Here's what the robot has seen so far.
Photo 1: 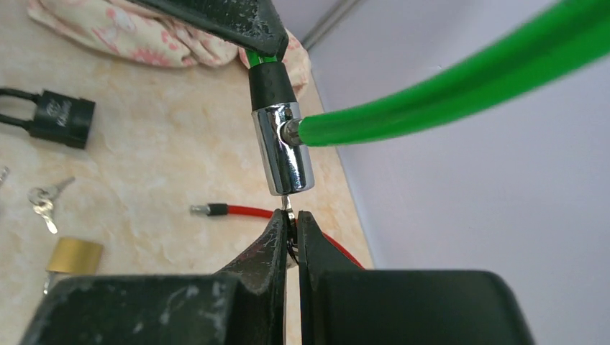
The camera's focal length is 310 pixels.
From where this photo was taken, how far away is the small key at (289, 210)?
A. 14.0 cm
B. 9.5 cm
A
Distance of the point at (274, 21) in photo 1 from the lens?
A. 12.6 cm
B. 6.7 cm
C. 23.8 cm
A
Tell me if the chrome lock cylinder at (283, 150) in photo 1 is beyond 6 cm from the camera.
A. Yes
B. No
A
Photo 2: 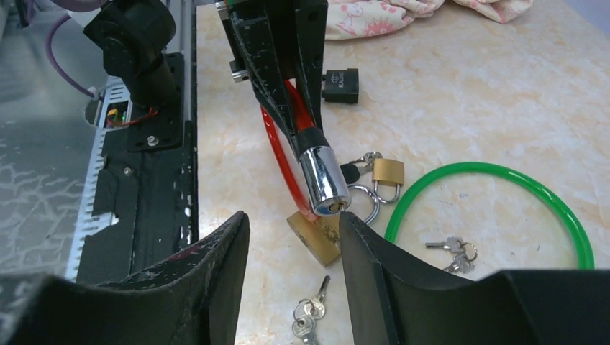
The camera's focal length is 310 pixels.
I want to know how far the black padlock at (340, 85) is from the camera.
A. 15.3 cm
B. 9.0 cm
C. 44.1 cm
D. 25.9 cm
C
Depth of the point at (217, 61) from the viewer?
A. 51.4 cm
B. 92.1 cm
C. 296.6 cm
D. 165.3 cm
A
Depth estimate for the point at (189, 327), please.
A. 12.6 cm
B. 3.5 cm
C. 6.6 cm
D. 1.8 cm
C
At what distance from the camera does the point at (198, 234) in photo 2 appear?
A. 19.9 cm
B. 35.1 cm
B
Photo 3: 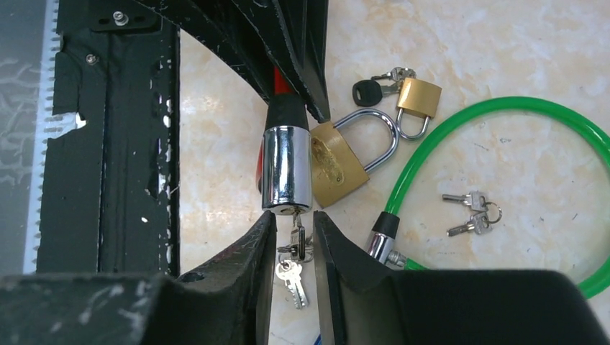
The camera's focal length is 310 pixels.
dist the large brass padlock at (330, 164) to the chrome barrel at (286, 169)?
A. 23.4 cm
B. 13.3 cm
B
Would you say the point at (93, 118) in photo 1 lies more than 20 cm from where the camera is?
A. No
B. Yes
B
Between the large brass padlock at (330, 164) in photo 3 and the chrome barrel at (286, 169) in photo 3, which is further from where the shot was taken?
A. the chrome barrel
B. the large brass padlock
B
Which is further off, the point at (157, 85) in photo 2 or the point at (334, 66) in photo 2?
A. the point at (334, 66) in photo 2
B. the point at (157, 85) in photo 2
A
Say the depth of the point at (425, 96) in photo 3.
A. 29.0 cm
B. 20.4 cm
A
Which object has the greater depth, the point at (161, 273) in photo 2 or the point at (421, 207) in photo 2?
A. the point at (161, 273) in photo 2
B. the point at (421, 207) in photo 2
B
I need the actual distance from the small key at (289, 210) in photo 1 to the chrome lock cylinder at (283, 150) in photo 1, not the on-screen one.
2.7 cm
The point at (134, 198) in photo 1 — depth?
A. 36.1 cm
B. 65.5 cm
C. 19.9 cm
A
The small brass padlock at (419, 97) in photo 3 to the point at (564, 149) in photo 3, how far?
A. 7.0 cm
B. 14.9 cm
B
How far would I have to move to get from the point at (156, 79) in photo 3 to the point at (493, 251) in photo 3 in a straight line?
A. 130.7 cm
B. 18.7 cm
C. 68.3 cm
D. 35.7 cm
D
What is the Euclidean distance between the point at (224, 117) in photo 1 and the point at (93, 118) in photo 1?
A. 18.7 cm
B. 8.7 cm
A
